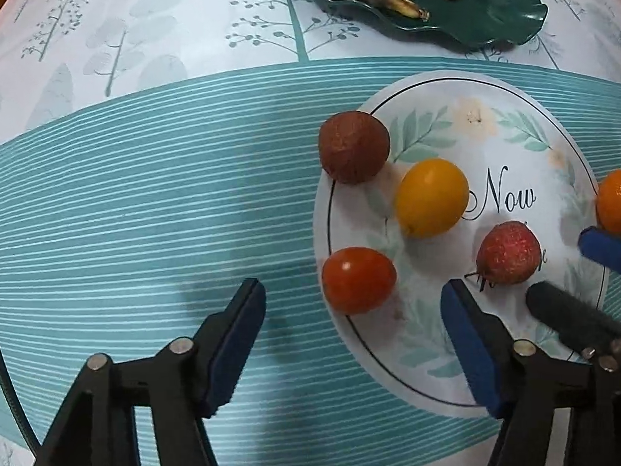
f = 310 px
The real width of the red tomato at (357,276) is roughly 3cm.
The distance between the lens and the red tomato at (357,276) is 12cm.
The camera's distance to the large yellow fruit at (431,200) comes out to 12cm.
